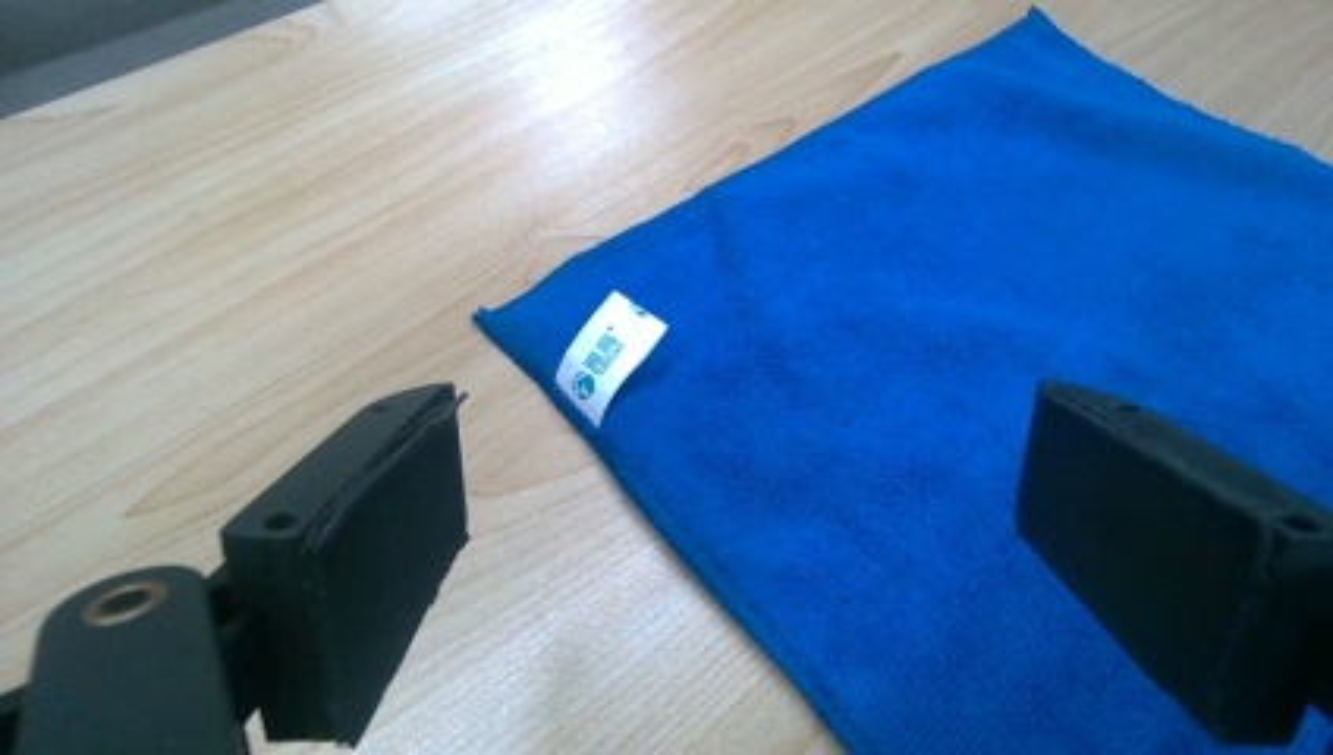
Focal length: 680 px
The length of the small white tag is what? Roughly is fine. Maybe 3 cm.
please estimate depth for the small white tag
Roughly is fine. That's 19 cm.
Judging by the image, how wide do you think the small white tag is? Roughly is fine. Approximately 2 cm.
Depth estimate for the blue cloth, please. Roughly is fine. It's about 25 cm away.
